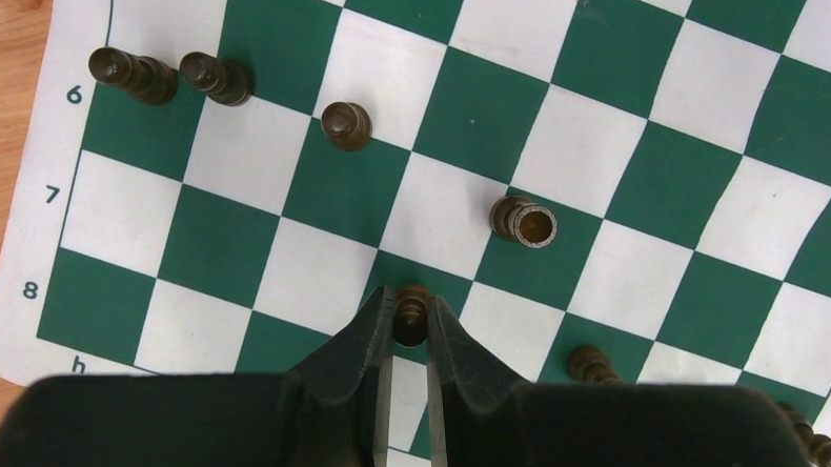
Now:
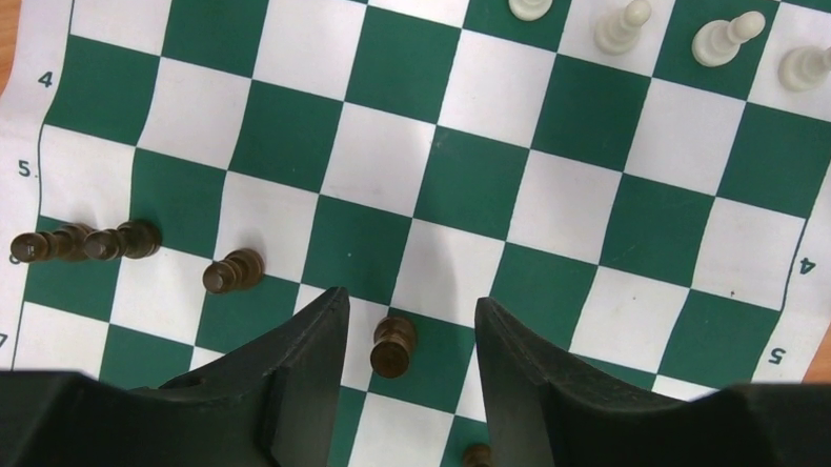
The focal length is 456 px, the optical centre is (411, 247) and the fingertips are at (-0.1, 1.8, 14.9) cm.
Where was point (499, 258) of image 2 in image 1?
[638, 138]
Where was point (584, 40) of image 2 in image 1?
out of view
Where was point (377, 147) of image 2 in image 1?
out of view
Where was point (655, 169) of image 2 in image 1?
[817, 54]
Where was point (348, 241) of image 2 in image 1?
[473, 105]
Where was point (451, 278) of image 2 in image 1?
[583, 157]
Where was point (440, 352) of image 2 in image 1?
[559, 241]
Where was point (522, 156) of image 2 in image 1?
[675, 25]
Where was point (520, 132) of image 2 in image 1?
out of view
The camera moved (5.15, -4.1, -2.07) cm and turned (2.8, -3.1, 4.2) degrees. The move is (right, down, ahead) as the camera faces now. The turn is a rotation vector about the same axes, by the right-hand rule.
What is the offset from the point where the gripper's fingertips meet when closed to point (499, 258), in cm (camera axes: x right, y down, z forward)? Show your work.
Match in image 1: (638, 138)
Lens distortion: small
Without the rotation = (638, 138) rotated by (-2.8, 3.1, -4.2) degrees = (659, 141)
Parallax in x = 659 − 499 = 160 px
Pixels from centre = 659 − 411 = 248 px
Depth = (focal length × move right − pixels from centre × move ahead) ÷ parallax = (456 × 5.15 − 248 × (-2.07)) ÷ 160 = (2348.4 − (-513.36)) ÷ 160 = 2861.76 ÷ 160 = 17.9 cm
Right of the camera = (x − centre x) × depth ÷ focal length = (499 − 411) × 17.9 ÷ 456 = 3.5 cm
Down from the camera = (y − centre y) × depth ÷ focal length = (258 − 247) × 17.9 ÷ 456 = 0.4 cm
Offset = (right, down, depth) − fingertips = (3.5, 0.4, 17.9) − (-0.1, 1.8, 14.9) = (3.6, -1.4, 3.0) cm
Between the fingers? no
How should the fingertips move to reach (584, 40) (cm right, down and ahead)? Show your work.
Match in image 1: out of view, so can't triangulate
Depth by eye ≈ 16.9 cm
Right of the camera ≈ 6.5 cm
Down from the camera ≈ -7.8 cm
Offset = (right, down, depth) − fingertips = (6.5, -7.8, 16.9) − (-0.1, 1.8, 14.9) = (6.6, -9.6, 2.0) cm
Between the fingers? no
